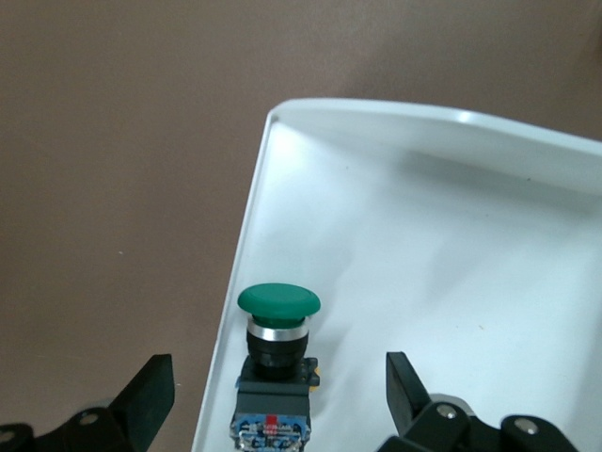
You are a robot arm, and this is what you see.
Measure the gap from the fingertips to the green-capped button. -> 2.5 cm.
